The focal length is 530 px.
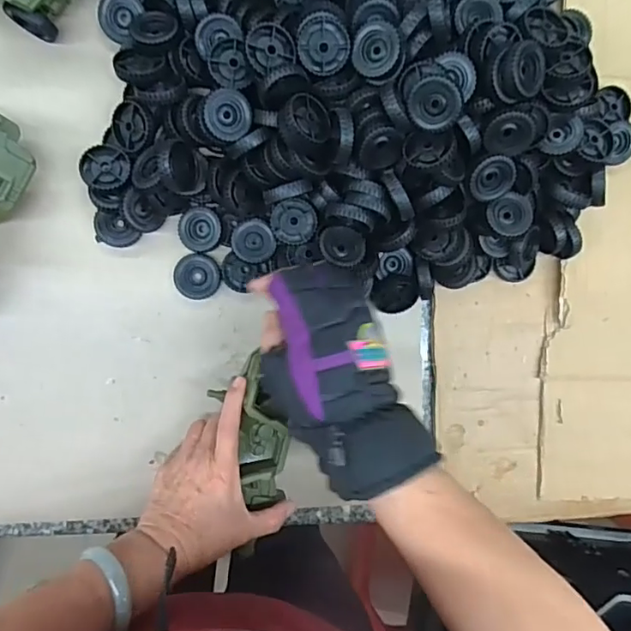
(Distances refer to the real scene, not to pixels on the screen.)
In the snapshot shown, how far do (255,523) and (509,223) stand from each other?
357 millimetres

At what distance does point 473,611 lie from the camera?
1.052 ft

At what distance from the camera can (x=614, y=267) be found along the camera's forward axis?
0.571 metres

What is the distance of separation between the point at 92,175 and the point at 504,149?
37.5cm

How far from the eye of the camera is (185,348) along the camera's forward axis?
0.530m

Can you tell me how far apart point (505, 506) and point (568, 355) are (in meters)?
0.176

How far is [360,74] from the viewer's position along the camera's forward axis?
464 millimetres

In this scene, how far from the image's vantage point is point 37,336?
514 mm

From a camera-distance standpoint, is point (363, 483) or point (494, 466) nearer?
point (363, 483)

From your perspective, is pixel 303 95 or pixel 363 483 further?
pixel 303 95

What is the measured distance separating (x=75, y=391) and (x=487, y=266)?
433 millimetres

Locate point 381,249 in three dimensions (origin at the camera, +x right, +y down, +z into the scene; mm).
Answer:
(64, -63, 510)

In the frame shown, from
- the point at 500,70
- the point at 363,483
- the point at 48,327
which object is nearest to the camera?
the point at 363,483

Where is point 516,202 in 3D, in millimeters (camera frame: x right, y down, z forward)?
(188, -105, 498)

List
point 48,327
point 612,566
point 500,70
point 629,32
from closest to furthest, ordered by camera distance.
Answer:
point 500,70 < point 48,327 < point 629,32 < point 612,566

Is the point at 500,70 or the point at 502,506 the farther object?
the point at 502,506

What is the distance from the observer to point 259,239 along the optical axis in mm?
524

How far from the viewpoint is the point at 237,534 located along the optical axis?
443 millimetres

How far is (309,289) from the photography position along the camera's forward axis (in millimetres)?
400

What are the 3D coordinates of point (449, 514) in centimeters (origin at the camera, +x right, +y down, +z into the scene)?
(8.8, 13.1, 35.1)

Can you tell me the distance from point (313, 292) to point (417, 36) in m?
0.252

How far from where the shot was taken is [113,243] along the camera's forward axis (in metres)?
0.513

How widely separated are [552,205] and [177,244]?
14.78 inches
